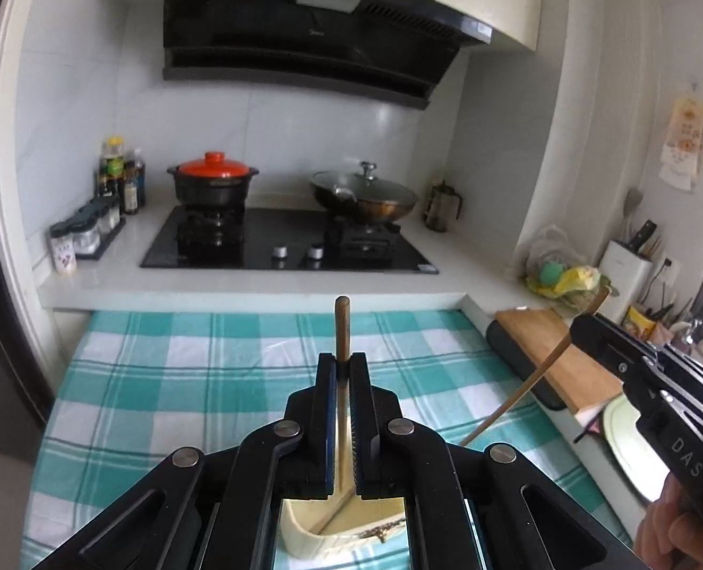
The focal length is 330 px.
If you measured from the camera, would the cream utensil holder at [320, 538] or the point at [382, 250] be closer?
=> cream utensil holder at [320, 538]
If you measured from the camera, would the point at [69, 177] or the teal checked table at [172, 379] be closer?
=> teal checked table at [172, 379]
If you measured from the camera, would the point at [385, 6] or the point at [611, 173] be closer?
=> point at [385, 6]
